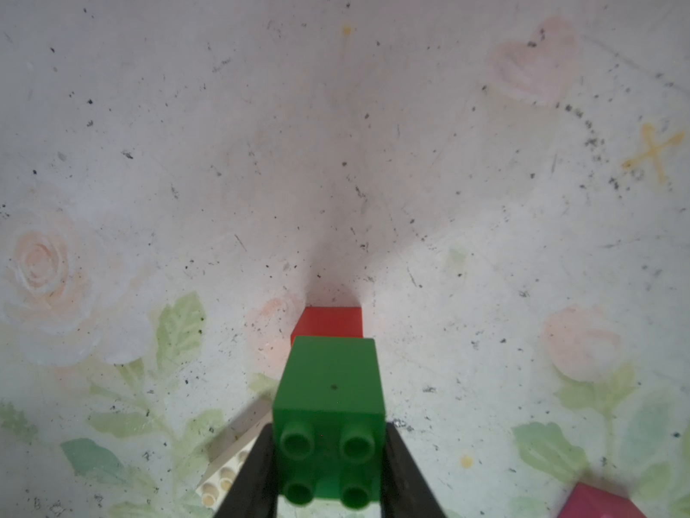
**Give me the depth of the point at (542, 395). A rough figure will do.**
0.16 m

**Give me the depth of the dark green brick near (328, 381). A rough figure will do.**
0.09 m

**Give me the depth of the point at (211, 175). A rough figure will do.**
0.15 m

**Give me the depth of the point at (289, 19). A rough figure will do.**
0.14 m

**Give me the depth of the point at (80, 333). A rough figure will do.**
0.17 m

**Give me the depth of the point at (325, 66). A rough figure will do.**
0.14 m

